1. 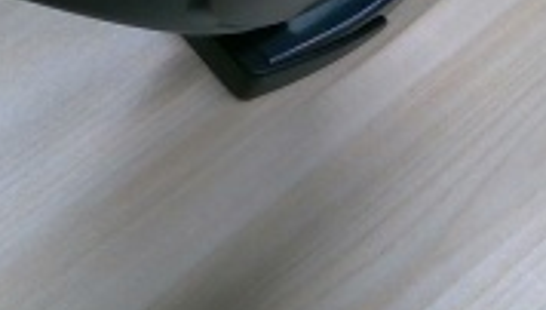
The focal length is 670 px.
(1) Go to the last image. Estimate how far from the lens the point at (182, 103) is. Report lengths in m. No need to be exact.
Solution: 0.18m
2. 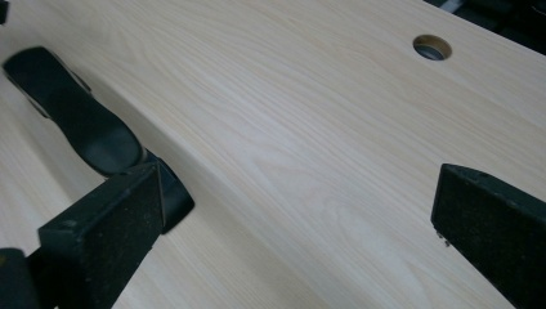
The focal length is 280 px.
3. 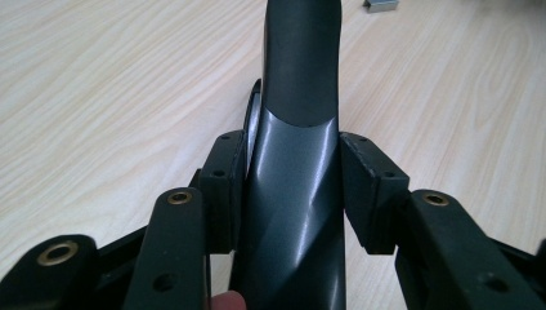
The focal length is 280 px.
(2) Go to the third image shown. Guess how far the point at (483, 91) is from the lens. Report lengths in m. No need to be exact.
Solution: 0.25m
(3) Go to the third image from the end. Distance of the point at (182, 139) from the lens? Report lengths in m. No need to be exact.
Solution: 0.18m
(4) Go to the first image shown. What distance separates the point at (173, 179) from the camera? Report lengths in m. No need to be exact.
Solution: 0.18m
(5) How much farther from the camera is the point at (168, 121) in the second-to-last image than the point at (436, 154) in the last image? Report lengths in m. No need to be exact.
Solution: 0.09m
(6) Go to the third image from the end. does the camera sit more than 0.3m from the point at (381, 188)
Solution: No
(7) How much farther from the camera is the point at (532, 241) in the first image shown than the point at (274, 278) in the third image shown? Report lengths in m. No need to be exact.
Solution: 0.10m
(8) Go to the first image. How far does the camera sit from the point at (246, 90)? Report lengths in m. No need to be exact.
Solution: 0.18m
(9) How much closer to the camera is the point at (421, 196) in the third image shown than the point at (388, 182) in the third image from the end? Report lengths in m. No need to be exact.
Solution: 0.11m
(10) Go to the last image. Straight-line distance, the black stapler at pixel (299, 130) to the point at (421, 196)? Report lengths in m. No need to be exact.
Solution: 0.05m
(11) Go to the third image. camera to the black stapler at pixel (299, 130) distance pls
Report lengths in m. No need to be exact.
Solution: 0.10m
